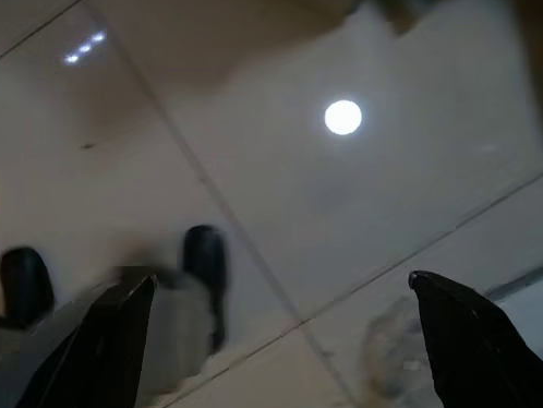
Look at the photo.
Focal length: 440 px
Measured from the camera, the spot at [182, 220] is 66.1 centimeters away.
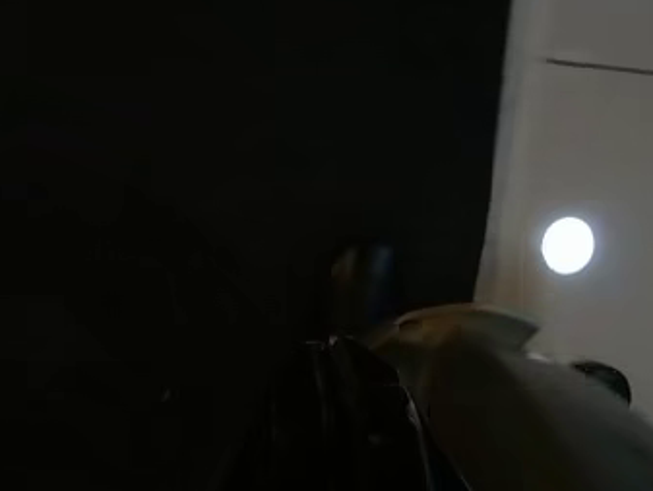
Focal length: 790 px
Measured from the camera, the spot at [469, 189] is 65.6 centimeters away.
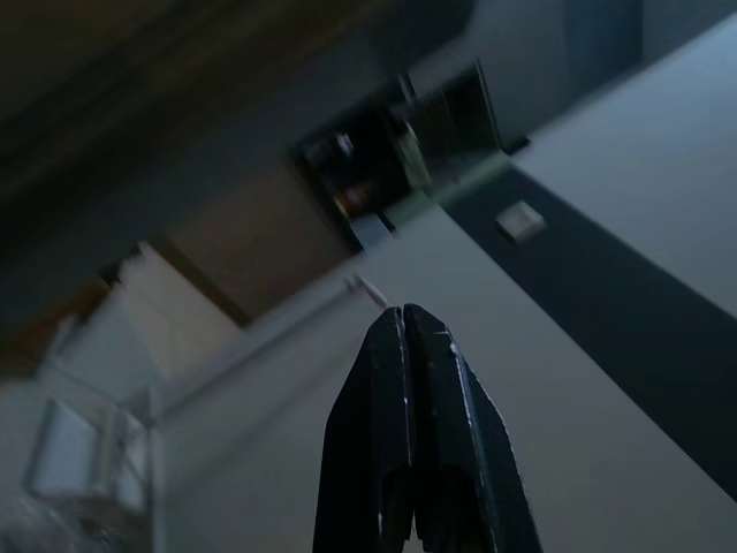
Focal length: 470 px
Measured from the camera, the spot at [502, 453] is 7.3 centimeters away.
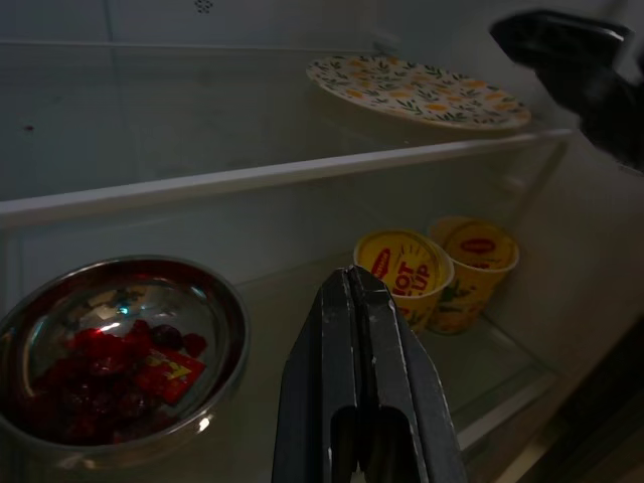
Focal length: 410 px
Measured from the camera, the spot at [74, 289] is 30.4 centimeters away.
